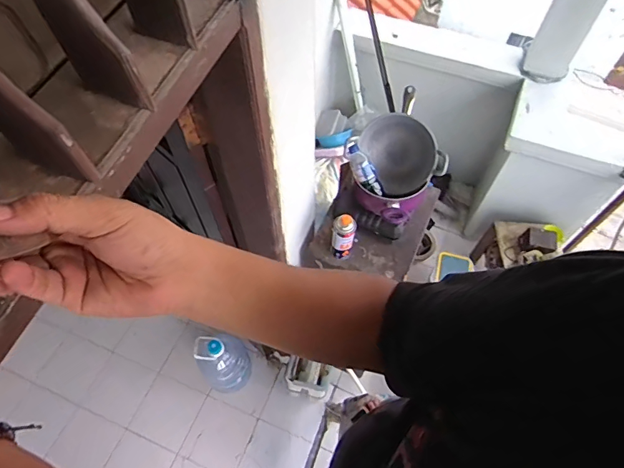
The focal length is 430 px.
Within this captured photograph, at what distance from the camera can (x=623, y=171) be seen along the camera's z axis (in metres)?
2.029

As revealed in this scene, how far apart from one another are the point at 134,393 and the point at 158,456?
32.7cm

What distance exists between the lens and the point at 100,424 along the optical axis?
6.999 feet

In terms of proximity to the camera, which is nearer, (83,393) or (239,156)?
(239,156)

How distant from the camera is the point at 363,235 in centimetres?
142.7

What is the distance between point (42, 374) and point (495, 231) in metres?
2.484

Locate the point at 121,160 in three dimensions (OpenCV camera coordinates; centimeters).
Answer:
(-19.6, -7.5, 44.5)

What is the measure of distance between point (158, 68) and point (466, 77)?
207.1cm

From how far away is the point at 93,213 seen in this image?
0.238 m

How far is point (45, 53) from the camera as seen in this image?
483mm

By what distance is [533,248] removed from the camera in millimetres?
2296

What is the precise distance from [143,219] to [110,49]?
0.794 feet

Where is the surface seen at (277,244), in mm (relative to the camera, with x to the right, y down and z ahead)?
(-92, 29, 1153)

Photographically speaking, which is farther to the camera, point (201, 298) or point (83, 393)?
point (83, 393)

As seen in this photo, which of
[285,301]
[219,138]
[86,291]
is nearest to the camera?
[86,291]

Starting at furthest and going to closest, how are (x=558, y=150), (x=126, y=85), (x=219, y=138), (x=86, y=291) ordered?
(x=558, y=150), (x=219, y=138), (x=126, y=85), (x=86, y=291)

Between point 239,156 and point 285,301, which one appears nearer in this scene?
point 285,301

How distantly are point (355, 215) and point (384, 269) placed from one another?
0.199 metres

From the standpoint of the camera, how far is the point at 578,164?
210.4cm

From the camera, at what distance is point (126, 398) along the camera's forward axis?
2197mm

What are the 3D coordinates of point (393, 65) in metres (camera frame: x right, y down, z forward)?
(0.442, -0.913, 2.352)

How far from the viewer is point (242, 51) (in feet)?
2.129

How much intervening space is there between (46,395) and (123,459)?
0.488 meters
